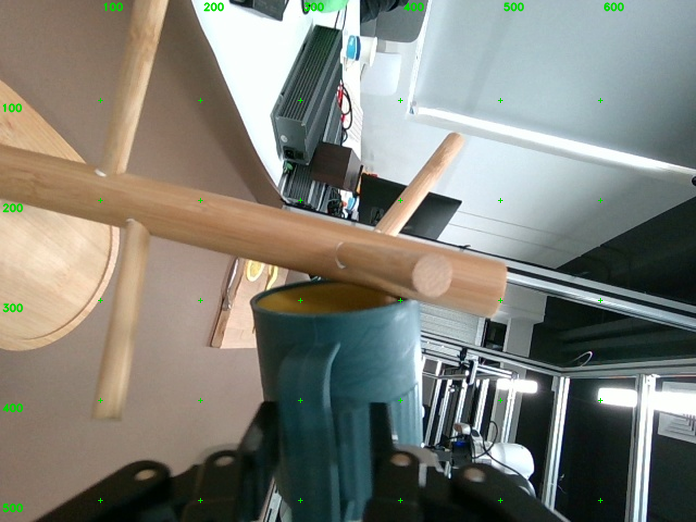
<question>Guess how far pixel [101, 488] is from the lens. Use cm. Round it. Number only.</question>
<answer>10</answer>
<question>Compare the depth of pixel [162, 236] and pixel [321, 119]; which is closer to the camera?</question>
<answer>pixel [162, 236]</answer>
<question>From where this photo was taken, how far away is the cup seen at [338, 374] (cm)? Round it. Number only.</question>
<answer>16</answer>
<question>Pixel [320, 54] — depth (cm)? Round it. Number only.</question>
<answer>77</answer>
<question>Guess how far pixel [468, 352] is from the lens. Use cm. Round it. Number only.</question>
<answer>190</answer>
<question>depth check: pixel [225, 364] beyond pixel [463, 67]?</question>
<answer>no</answer>
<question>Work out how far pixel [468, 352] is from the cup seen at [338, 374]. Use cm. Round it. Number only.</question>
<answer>186</answer>
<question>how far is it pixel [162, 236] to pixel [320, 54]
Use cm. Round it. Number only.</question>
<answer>70</answer>
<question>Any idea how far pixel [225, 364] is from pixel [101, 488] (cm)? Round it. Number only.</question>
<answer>71</answer>
